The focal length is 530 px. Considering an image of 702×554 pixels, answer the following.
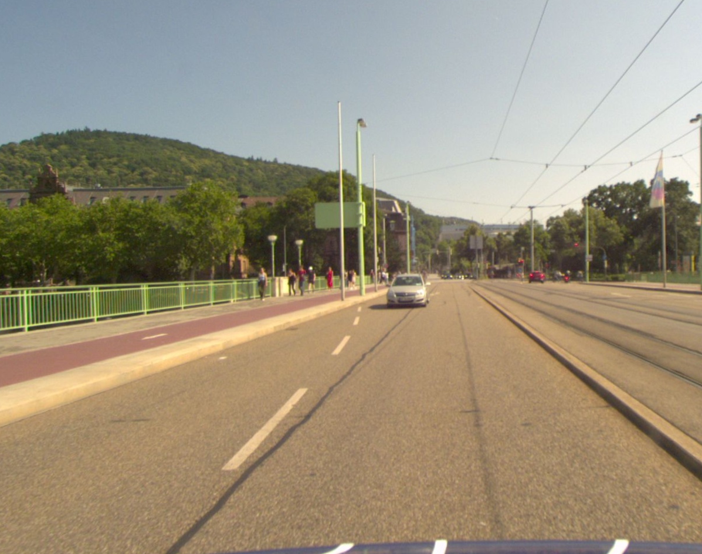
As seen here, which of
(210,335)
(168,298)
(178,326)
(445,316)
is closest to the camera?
(210,335)

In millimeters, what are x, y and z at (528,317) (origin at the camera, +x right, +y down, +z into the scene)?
(5695, 1286, 16120)

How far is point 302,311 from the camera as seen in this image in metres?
21.5

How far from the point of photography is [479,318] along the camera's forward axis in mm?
17259

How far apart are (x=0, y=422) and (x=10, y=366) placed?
4091mm

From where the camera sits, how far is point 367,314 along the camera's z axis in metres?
21.2

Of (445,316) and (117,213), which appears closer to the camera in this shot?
(445,316)

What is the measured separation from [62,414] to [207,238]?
7537 cm

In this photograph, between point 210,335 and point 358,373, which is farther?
point 210,335

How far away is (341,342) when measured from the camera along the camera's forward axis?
13.2 meters

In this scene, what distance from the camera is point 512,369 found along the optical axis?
841cm

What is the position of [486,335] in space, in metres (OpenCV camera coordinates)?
(3.46, 1.46, 12.94)

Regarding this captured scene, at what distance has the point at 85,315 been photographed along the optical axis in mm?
16258

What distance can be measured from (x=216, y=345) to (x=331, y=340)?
2.77m

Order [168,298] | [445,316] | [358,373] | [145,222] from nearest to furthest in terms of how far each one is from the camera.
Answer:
[358,373] < [445,316] < [168,298] < [145,222]

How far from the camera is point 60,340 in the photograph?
13.7m

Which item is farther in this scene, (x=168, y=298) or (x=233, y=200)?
(x=233, y=200)

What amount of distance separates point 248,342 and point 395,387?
6.23 meters

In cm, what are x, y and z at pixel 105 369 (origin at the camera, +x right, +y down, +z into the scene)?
(-385, 151, 956)

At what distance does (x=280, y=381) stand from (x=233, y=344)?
4.02 m

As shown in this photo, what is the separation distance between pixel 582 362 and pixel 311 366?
15.6 feet

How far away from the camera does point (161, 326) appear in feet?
53.0

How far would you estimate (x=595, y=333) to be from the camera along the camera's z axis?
11.7 m
